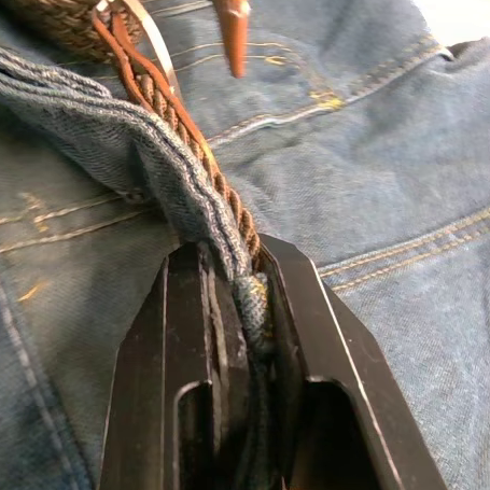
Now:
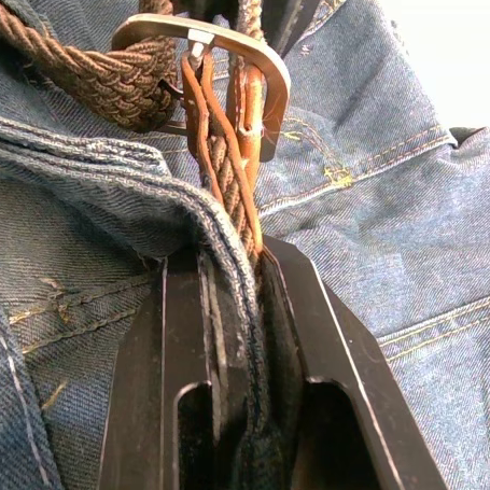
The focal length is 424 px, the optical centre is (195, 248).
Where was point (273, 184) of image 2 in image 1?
[253, 102]
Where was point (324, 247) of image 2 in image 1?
[307, 164]
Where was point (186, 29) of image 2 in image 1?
out of view
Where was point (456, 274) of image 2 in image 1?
[454, 187]
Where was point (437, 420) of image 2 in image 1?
[435, 327]
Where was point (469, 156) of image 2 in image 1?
[464, 66]
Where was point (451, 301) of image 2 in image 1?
[450, 215]
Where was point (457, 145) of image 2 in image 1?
[451, 58]
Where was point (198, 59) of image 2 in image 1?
moved
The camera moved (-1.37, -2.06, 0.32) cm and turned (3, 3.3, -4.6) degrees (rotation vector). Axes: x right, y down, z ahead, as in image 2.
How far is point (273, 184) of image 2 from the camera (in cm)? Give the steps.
Match in image 1: (253, 102)
Lens distortion: small
Without the rotation = (253, 102) rotated by (-3, -3.3, 4.6) degrees = (238, 131)
Shift in y = 131 - 184 = -53 px
Pixels from centre = 131 - 248 = -117 px
Depth = (focal length * move down - pixels from centre * move ahead) / shift = (424 * (-2.06) - (-117) * 0.32) / (-53) = (-873.44 - (-37.44)) / (-53) = -836 / (-53) = 15.8 cm
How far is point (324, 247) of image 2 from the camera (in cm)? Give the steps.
Match in image 1: (307, 164)
Lens distortion: small
Without the rotation = (307, 164) rotated by (-3, -3.3, 4.6) degrees = (286, 196)
Shift in y = 196 - 247 = -51 px
Pixels from centre = 196 - 248 = -52 px
Depth = (focal length * move down - pixels from centre * move ahead) / shift = (424 * (-2.06) - (-52) * 0.32) / (-51) = (-873.44 - (-16.64)) / (-51) = -856.8 / (-51) = 16.8 cm
